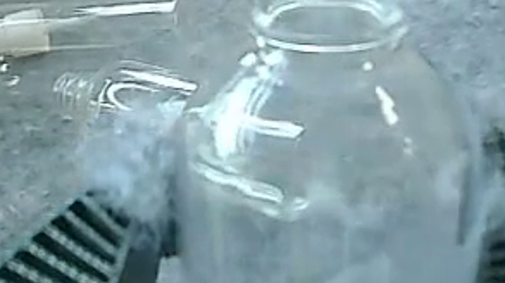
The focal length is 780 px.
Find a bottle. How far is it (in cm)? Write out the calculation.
Position in the image: (326, 192)
Opposite edges: (178, 186), (480, 186)
Size in the image = 480 − 178 = 302 px
Physical size ≈ 4.2 cm
Distance from the camera = focal length × physical size ÷ size in the image = 780 × 4.2 ÷ 302 = 10.8 cm
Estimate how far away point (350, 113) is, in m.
0.110
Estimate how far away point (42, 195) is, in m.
0.296
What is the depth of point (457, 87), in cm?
32.5
